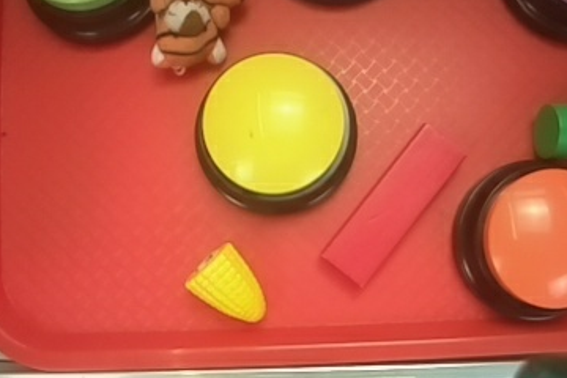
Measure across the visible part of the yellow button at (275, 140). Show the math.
Physical size ≈ 8.0 cm
Opposite edges: (275, 52), (275, 213)
Size in pixels = 213 - 52 = 161 px
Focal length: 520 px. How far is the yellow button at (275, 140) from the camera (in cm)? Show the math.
Depth = focal length × physical size / size in pixels = 520 × 8.0 / 161 = 25.8 cm
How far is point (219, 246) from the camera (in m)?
0.29
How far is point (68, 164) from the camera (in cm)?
28.7
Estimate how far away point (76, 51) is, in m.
0.29
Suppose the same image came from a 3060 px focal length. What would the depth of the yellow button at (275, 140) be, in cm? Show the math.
Depth = focal length × physical size / size in pixels = 3060 × 8.0 / 161 = 152.0 cm
